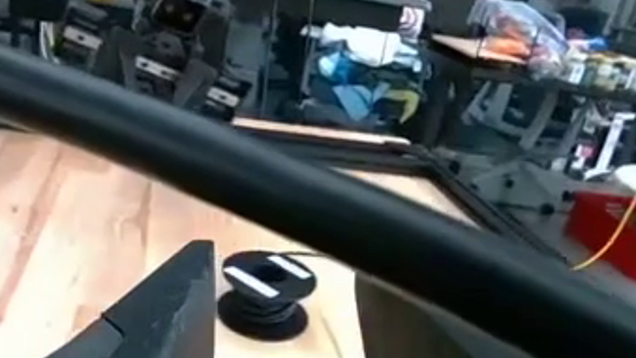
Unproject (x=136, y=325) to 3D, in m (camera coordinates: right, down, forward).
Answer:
(-0.022, 0.017, 0.070)

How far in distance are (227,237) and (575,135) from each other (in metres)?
3.333

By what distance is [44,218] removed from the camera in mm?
499

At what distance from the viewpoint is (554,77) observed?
7.687ft

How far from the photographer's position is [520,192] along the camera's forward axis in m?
3.590

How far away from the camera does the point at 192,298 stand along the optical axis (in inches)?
3.14

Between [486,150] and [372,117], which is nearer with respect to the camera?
[372,117]

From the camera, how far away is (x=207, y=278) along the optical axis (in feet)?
0.292

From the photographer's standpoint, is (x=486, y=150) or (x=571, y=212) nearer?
(x=571, y=212)

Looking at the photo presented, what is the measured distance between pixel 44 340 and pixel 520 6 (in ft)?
8.564

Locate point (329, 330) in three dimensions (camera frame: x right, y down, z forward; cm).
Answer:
(0.6, 10.9, 44.2)

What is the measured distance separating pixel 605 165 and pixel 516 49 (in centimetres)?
190.4

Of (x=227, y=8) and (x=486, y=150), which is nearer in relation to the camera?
(x=227, y=8)

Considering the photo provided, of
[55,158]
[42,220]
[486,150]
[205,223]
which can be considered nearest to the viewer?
[42,220]

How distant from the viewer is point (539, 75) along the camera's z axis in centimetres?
232.6

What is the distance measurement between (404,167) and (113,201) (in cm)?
41.0

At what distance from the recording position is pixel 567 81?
7.727ft

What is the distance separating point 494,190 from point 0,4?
3.020m

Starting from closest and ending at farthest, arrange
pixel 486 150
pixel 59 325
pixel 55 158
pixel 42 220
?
pixel 59 325 → pixel 42 220 → pixel 55 158 → pixel 486 150

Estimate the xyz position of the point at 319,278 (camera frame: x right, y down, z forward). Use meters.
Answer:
(-0.001, 0.082, 0.510)

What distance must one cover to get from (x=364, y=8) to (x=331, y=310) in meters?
0.719

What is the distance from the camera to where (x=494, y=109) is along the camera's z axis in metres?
3.479

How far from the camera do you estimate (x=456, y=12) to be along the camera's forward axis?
11.612ft
